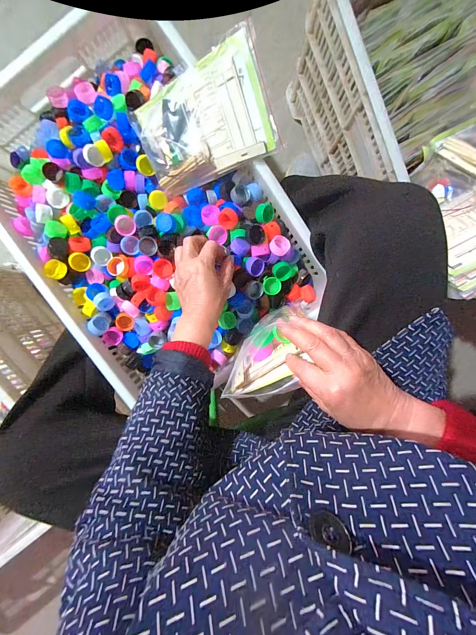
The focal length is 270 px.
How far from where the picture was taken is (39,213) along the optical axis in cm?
46.3

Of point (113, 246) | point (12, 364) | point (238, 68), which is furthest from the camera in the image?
point (12, 364)

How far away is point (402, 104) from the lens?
501 millimetres

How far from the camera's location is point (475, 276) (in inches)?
16.06

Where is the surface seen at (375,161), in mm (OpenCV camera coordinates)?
(245, -278, 474)

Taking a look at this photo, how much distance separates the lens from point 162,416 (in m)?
0.301

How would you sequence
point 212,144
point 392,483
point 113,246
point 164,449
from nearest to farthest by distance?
1. point 392,483
2. point 164,449
3. point 212,144
4. point 113,246

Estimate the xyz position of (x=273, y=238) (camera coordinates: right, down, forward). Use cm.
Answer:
(6.1, -13.4, 45.2)

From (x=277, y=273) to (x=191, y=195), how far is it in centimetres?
21.0

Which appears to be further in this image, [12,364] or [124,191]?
[12,364]

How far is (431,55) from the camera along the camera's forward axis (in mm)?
484

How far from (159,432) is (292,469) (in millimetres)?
163

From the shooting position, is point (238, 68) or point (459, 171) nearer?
point (238, 68)

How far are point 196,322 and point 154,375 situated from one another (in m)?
0.090

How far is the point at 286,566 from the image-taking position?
0.502 ft

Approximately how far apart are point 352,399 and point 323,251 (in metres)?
0.209

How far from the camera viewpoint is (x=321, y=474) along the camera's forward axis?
189mm

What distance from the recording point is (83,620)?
18.6cm

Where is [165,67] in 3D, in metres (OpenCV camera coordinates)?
(-0.122, -0.422, 0.450)

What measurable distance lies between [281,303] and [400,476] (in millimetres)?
358

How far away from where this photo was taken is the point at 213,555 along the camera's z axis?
0.159m

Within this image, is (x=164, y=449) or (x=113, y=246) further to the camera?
(x=113, y=246)

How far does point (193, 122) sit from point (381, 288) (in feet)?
1.207
